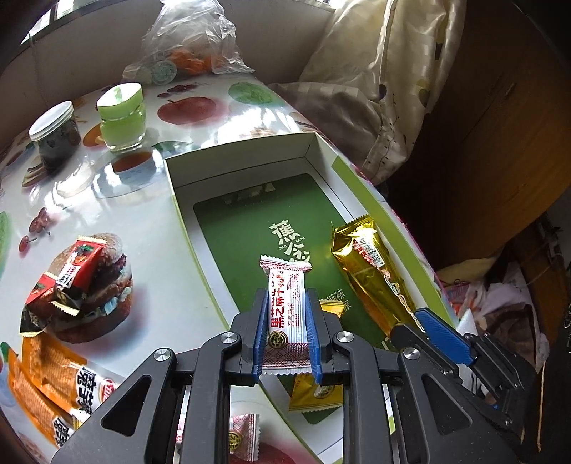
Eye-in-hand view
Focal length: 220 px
Input: the spot at pixel (443, 242) vs the spot at pixel (300, 418), which is further away
(A) the spot at pixel (300, 418)
(B) the spot at pixel (443, 242)
Output: (B)
Input: How much is the distance from the spot at pixel (255, 135) to the spot at pixel (371, 321)?
(A) 743mm
(B) 502mm
(C) 229mm
(D) 339mm
Output: (C)
Input: Distance of the spot at pixel (179, 336) from the lens?
(A) 60mm
(B) 120mm
Output: (B)
Input: Is the spot at pixel (255, 135) further back in the scene than the spot at pixel (213, 307)?
(A) No
(B) Yes
Output: (B)
Input: dist the spot at pixel (443, 242) to the spot at pixel (254, 393)?
(A) 226mm
(B) 449mm
(C) 1767mm
(D) 891mm
Output: (D)
Input: Is the spot at pixel (254, 393) nearer to the point the photo was taken from than the spot at pixel (371, 321)?
(A) Yes
(B) No
Output: (A)
Input: Distance, the spot at pixel (213, 307) to the spot at pixel (179, 336)?
(A) 15mm
(B) 31mm
Output: (B)
